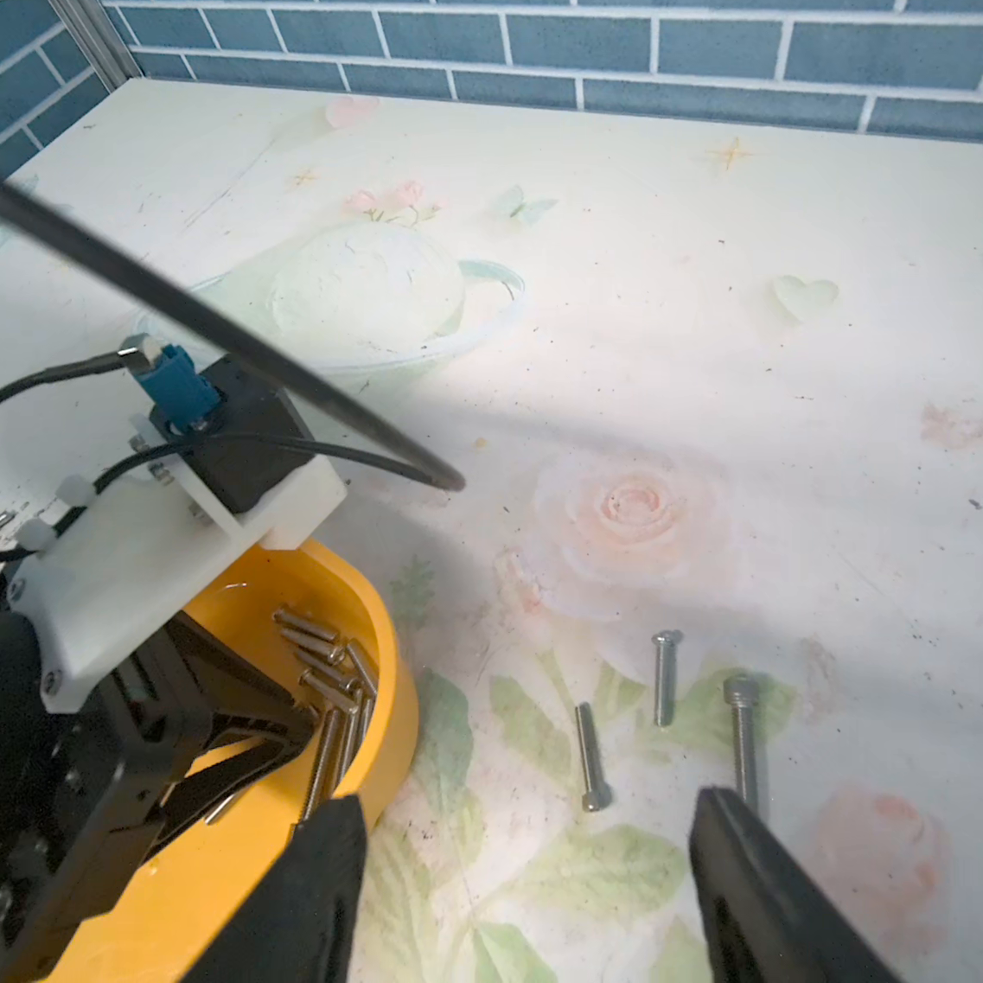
Q1. How big is the sideways gap from the hand to the screw at column 668, row 639, and which way (cm)?
A1. 6.4 cm to the right or so.

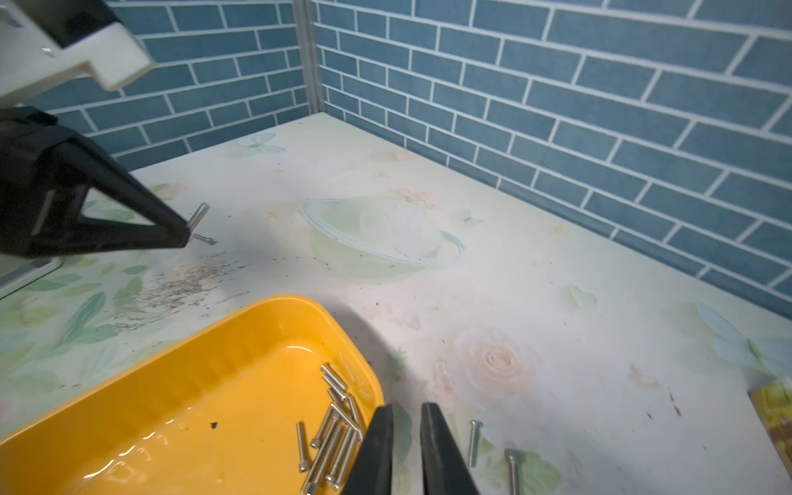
Q2. How big is the sideways gap from the hand to the screw at column 477, row 423, and which way (cm)?
A2. 7.0 cm to the right or so.

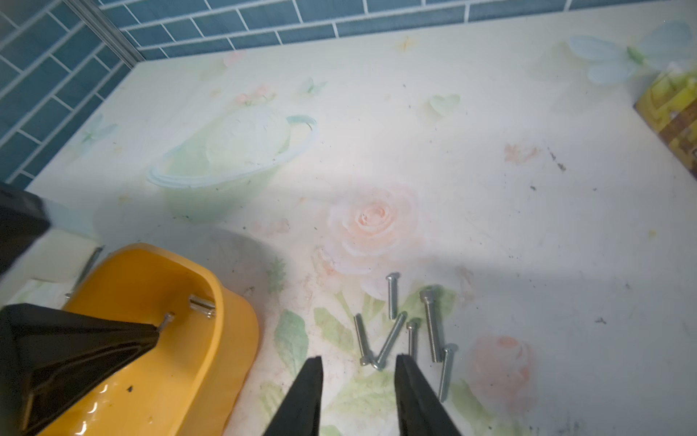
Q3. How big is the sideways gap from the hand to the silver-grey metal screw at column 378, row 364, and which way (cm)?
A3. 1.9 cm to the right or so.

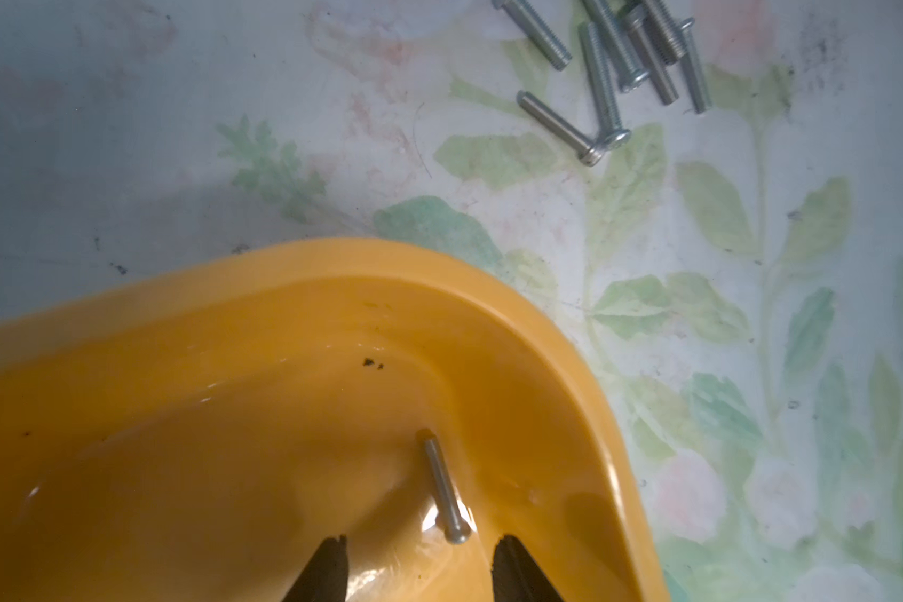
Q4. How big is the sideways gap from the hand to the silver-grey metal screw at column 532, row 18, and which way (cm)?
A4. 4.0 cm to the right or so.

